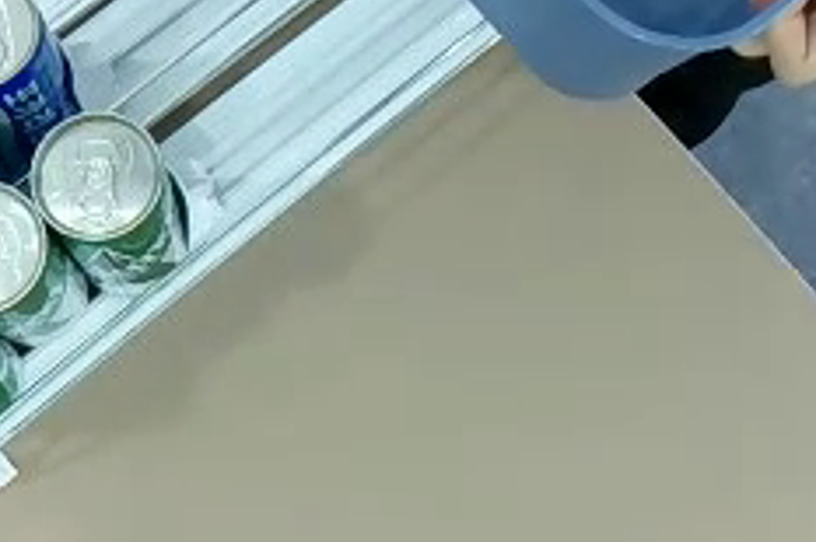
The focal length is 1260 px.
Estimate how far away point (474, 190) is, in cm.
63.1
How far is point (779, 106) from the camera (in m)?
1.603
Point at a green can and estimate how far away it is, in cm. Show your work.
Location: (106, 187)
Opposite edges: (54, 228), (167, 172)
Size in pixels = sqrt((167 - 54)^2 + (228 - 172)^2) = 126 px
Real size: about 4.9 cm
Depth = focal length * real size / size in pixels = 1260 * 4.9 / 126 = 49.0 cm
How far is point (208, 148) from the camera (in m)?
0.622
